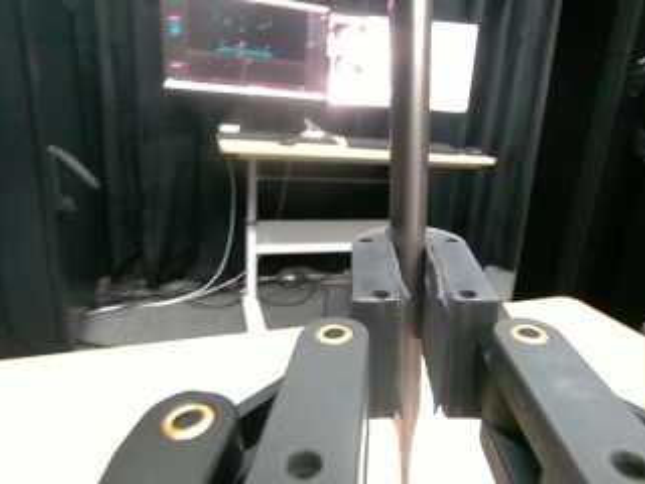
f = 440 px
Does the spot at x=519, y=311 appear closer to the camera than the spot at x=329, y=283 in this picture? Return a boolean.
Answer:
true
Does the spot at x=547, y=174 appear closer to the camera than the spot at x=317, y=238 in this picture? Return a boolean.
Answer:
true
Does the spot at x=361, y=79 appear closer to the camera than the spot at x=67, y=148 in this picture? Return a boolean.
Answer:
false
